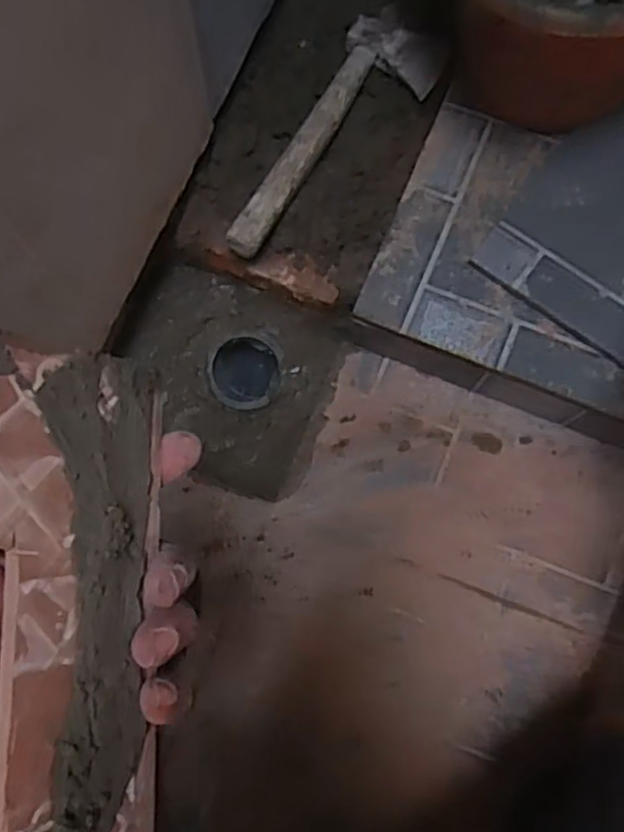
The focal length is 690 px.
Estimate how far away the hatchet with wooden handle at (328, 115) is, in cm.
72.5
